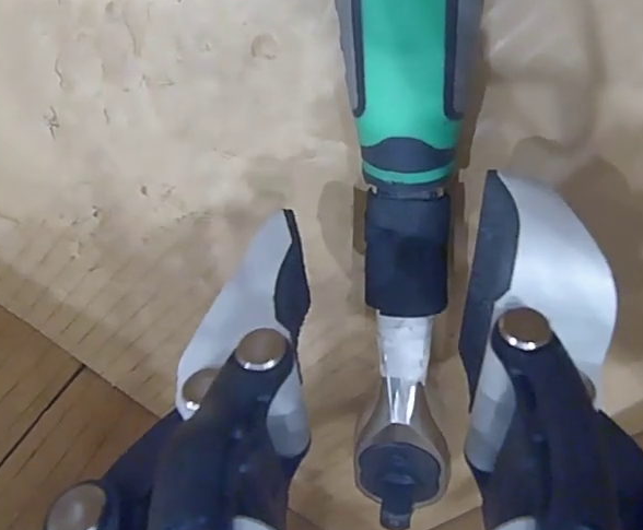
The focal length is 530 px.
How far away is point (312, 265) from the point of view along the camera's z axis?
0.160m

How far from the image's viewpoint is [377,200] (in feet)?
0.398

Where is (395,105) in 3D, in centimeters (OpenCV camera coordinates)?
(1.4, -3.2, 10.5)

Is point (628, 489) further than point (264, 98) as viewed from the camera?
No

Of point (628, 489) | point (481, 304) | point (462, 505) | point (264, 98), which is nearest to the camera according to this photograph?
point (628, 489)

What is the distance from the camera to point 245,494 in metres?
0.078

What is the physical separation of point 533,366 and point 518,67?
7.2 cm

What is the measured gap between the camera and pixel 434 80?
10.1cm

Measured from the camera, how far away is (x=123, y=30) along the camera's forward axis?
0.430 feet

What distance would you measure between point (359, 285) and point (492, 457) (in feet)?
0.264

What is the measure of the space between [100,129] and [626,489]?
144mm

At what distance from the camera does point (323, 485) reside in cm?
21.4

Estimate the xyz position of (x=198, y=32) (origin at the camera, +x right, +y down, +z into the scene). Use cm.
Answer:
(-3.1, -5.6, 12.8)

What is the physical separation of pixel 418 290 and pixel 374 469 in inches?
1.63

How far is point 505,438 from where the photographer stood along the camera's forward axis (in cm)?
8.1

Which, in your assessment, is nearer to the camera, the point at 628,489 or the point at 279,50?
the point at 628,489

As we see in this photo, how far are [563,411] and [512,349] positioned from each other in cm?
1.2

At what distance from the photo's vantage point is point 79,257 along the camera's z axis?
175mm

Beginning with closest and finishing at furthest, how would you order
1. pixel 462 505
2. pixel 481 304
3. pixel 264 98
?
pixel 481 304 → pixel 264 98 → pixel 462 505

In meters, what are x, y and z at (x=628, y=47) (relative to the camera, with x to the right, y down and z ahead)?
(0.069, -0.048, 0.106)

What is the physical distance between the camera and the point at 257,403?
0.084m

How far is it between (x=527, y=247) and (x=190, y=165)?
96mm

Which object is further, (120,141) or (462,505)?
(462,505)
